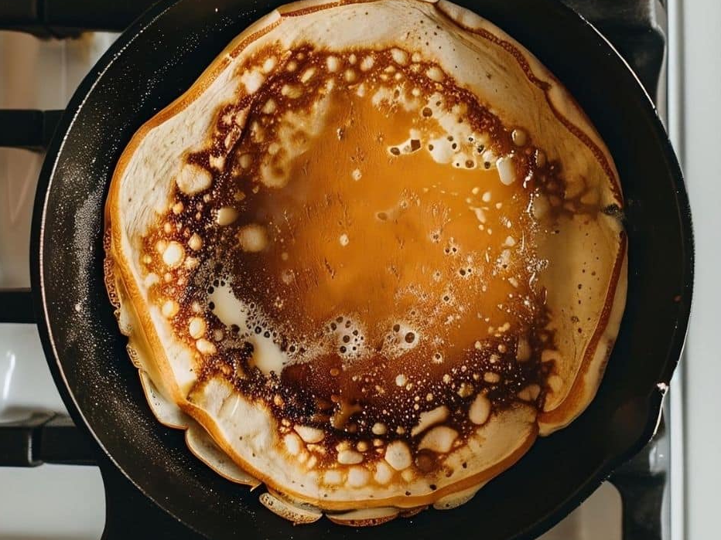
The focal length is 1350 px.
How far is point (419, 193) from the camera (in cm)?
51.5
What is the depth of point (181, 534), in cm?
47.8
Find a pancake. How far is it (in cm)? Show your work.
Position in the image: (369, 258)
Edges: (261, 499), (476, 17)
Size in the image = √((476 − 261)² + (499 − 17)²) = 528 px
Real size ≈ 20.4 cm
Distance = focal length × real size ÷ size in the image = 1350 × 20.4 ÷ 528 = 52.2 cm
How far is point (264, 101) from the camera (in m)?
0.52
